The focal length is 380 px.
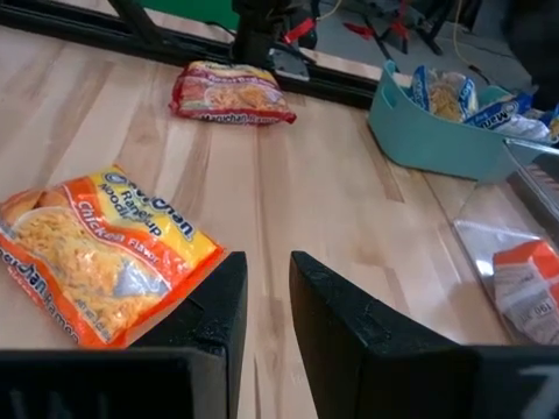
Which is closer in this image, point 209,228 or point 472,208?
point 209,228

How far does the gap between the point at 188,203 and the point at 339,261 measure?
141 millimetres

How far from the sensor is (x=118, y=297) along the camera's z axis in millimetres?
219

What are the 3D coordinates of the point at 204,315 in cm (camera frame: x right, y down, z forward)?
(-1.4, 1.9, 6.8)

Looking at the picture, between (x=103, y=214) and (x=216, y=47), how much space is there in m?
0.360

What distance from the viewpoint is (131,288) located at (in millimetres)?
225

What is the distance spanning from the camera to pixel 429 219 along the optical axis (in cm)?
42.4

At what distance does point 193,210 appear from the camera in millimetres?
325

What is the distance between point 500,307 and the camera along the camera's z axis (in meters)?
0.343

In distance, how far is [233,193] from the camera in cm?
35.6

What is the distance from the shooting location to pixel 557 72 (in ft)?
1.237

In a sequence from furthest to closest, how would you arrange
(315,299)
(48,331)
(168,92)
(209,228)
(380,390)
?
1. (168,92)
2. (209,228)
3. (48,331)
4. (315,299)
5. (380,390)

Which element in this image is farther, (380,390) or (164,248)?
(164,248)

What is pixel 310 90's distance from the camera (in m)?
0.548

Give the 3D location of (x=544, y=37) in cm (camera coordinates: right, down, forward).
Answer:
(21.5, -14.0, 33.3)

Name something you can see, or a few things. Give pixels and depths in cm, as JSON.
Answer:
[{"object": "smooth pale wooden table", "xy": [9, 128], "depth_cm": 32.2}]

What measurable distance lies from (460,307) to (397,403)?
327mm

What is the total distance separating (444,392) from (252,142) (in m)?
0.400
